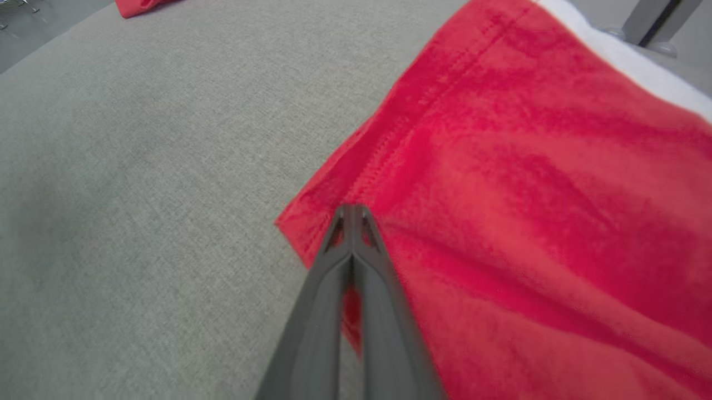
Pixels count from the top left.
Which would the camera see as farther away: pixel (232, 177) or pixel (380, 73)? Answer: pixel (380, 73)
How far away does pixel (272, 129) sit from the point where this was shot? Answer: approx. 17 centimeters
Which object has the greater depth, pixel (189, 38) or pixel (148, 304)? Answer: pixel (189, 38)
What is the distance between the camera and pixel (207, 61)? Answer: approx. 21 centimeters
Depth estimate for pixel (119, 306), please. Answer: approx. 13 centimeters
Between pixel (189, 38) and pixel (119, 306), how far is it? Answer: approx. 23 centimeters
